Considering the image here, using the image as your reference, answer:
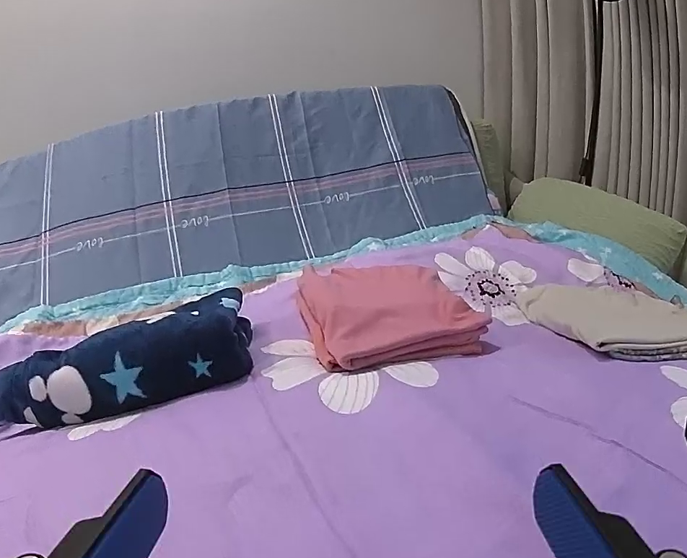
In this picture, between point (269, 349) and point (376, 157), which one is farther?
point (376, 157)

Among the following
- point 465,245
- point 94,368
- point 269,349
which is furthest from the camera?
point 465,245

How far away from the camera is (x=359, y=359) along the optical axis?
1.579 feet

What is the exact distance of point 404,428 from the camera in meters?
0.37

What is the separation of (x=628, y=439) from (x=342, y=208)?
92.2 centimetres

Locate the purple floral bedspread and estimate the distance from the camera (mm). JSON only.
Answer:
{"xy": [359, 490], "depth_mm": 314}

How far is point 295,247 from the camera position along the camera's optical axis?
3.489 ft

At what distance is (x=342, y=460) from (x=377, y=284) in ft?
1.23

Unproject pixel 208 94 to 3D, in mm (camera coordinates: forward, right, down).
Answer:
(1218, -400, -564)

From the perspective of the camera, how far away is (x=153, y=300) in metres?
0.86

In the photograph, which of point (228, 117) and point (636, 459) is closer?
point (636, 459)

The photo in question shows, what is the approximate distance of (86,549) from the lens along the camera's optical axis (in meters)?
0.07

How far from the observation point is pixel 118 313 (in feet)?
2.64

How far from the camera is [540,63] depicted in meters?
1.29

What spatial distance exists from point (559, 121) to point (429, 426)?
1.30m

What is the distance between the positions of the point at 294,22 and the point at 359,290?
105.1cm

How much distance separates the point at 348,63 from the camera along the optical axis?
1.36 m

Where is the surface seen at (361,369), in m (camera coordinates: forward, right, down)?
(0.477, 0.019, 0.099)
